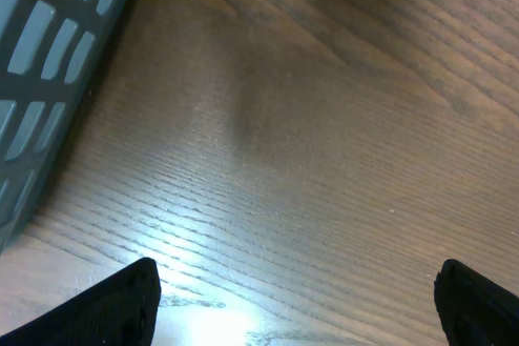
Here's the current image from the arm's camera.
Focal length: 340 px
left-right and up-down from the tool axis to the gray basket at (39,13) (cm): left: 9, then up: 7
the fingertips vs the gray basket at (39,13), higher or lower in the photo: lower
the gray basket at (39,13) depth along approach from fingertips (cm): 5
